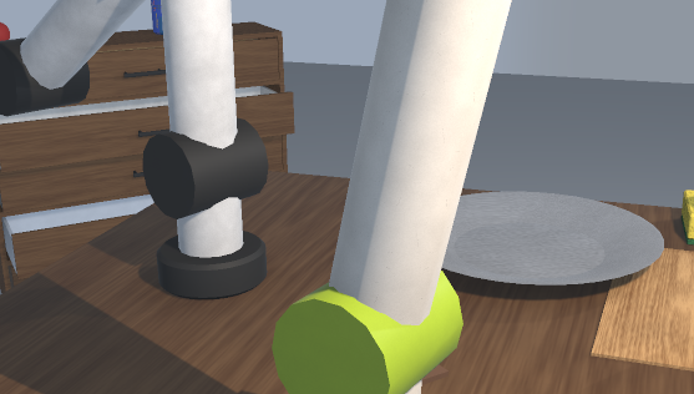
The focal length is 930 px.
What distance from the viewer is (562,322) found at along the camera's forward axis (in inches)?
31.63

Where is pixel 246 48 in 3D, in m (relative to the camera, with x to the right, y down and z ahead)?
(-0.266, -0.393, 2.465)

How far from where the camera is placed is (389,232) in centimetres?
47.2

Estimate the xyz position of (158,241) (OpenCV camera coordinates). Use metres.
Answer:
(-0.202, 0.048, 1.008)

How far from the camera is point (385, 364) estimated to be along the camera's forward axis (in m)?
0.48

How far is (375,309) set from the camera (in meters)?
0.49

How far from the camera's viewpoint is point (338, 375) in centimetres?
49.9

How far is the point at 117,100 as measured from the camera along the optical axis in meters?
2.37

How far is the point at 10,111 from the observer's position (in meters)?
1.00

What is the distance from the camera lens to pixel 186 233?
86.9 cm

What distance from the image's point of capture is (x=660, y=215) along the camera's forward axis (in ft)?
3.47

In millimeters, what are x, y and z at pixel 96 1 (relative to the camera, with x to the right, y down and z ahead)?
(-233, -181, 875)
